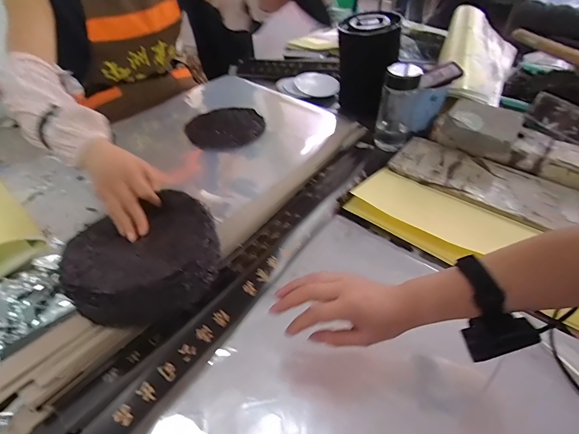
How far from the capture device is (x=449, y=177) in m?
0.724

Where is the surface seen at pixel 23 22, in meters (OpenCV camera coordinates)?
(-0.522, -0.382, 0.652)

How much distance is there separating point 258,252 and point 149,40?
0.651 metres

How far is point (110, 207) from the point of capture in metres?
0.482

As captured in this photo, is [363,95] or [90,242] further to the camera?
[363,95]

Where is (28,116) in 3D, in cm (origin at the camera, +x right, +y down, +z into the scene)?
(-42.3, -16.3, 53.9)

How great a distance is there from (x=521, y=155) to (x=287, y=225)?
0.568 metres

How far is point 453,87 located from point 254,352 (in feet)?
2.629

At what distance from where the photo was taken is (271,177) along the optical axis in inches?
46.01

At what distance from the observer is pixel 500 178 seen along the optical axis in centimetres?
73.2

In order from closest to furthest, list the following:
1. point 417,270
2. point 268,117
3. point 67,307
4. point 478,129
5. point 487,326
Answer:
1. point 487,326
2. point 67,307
3. point 417,270
4. point 478,129
5. point 268,117

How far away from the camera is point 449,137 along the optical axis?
804 mm

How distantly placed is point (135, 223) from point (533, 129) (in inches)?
35.45

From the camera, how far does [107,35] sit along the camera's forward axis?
2.534 feet

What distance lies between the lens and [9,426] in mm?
363

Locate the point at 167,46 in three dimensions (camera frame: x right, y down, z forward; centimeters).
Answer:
(-32.7, -45.7, 88.9)

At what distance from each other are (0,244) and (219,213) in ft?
1.387

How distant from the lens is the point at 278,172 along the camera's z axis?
115.1 cm

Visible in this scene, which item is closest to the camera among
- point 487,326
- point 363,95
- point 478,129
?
point 487,326

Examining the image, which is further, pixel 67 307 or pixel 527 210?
pixel 527 210

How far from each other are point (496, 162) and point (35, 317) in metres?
0.927

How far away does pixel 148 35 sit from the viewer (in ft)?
2.707
